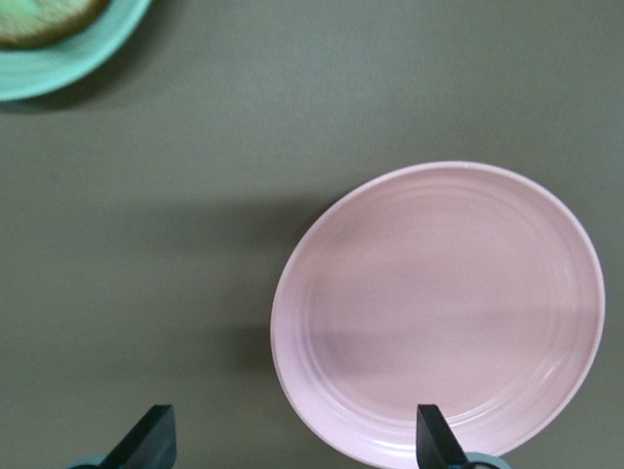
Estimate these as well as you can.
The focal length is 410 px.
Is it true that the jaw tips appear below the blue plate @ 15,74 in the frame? Yes
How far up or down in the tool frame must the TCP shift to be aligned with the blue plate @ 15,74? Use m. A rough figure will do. 0.15 m up
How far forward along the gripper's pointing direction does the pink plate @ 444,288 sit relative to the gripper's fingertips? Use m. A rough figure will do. 0.10 m
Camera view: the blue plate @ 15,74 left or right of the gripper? Left
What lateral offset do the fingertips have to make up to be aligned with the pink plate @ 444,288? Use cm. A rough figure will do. 9 cm right
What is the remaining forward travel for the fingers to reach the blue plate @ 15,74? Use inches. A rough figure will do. 2 in
